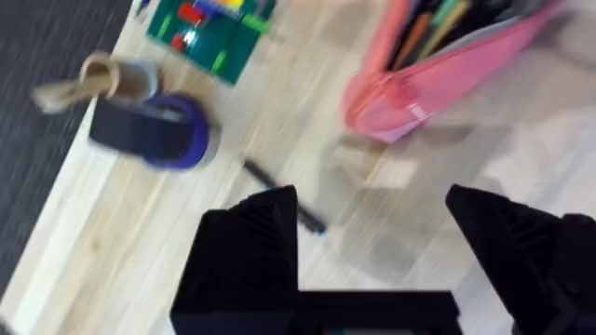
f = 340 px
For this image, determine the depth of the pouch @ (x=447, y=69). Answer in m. 0.275
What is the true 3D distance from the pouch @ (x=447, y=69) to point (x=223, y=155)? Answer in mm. 278
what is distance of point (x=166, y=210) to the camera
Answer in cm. 46.9
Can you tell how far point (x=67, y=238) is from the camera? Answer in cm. 53.3
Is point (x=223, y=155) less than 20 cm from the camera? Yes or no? No.
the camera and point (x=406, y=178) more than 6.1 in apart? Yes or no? Yes.
